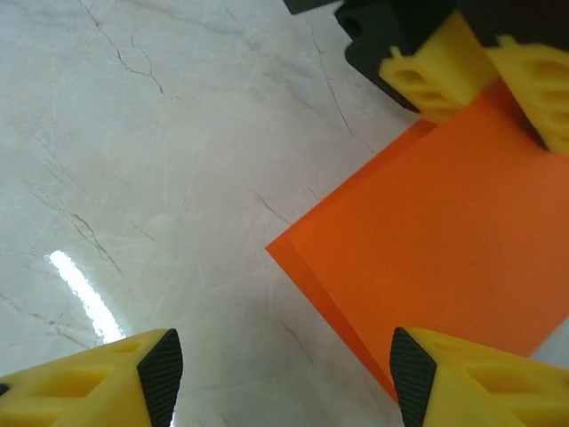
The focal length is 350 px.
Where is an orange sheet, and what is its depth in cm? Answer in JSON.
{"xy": [443, 239], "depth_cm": 10.2}
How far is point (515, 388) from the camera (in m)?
0.066
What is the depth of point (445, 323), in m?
0.102
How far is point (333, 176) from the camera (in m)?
0.149
